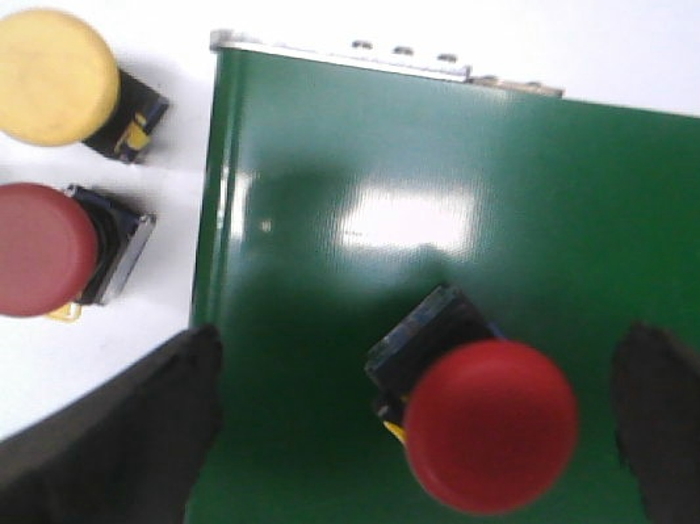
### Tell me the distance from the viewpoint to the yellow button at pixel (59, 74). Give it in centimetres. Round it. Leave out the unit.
18

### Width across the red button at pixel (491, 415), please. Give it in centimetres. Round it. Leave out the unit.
4

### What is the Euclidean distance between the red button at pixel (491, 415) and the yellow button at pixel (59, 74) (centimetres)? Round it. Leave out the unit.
15

